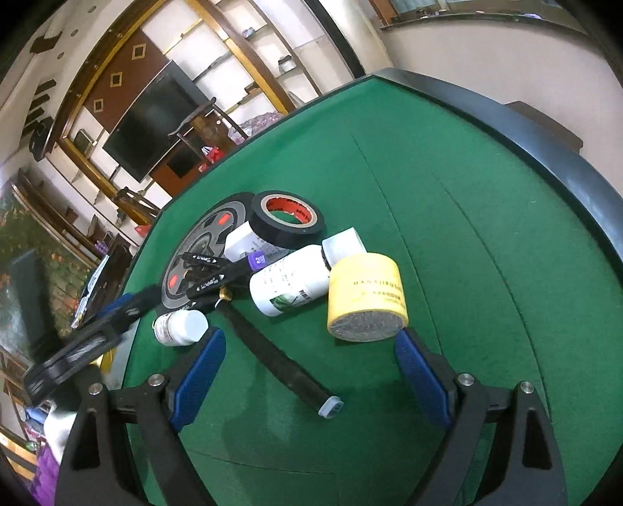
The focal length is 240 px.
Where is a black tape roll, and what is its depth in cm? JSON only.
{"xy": [293, 236], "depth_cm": 17.2}
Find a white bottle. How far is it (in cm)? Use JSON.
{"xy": [297, 278], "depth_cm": 14.6}
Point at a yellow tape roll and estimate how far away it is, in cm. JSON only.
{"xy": [366, 297], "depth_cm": 10.3}
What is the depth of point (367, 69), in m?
1.28
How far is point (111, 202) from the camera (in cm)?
220.8
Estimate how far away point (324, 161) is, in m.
0.29
